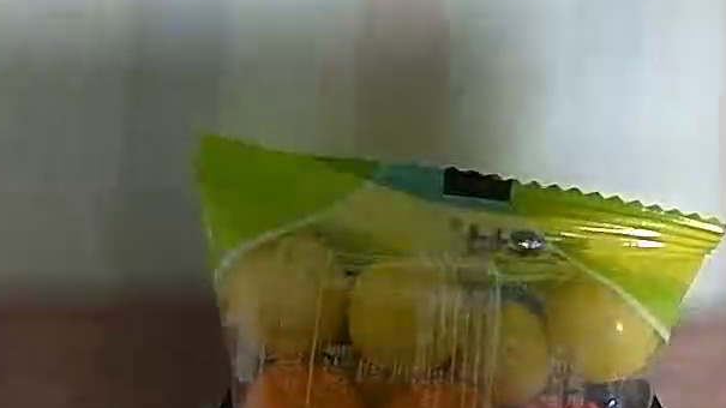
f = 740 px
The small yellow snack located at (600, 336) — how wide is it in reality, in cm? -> 1.1
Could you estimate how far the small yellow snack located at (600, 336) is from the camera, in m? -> 0.085
